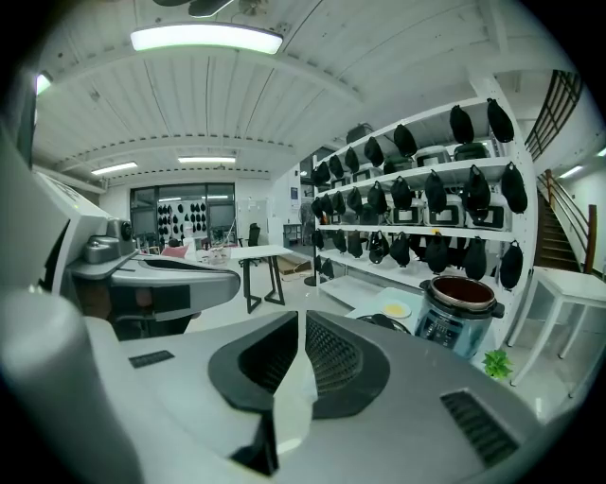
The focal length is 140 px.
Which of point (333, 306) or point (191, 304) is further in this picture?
point (333, 306)

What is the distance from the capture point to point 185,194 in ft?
11.833

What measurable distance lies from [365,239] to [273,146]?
276.8cm

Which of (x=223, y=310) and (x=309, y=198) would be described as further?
(x=309, y=198)

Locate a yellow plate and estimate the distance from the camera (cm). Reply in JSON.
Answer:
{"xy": [398, 309], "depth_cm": 56.7}

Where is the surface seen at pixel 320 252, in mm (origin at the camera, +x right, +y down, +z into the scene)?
(264, 164, 1915)

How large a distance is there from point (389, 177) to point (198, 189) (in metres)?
4.978

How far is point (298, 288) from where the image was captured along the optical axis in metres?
2.304

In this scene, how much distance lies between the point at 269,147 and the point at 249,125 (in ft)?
2.402

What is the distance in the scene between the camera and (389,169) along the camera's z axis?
3.742 ft

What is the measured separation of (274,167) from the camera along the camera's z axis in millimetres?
4218

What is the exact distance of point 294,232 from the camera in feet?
16.582

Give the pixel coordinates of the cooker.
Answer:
[456,315]

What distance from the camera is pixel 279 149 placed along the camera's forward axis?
9.431ft

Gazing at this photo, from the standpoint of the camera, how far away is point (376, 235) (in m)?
1.156

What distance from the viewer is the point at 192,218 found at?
12.529 feet

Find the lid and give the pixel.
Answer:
(383,324)

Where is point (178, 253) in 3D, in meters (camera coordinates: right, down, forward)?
(-1.828, 0.195, 1.746)

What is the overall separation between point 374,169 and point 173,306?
1.664m

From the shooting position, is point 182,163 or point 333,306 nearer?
point 333,306
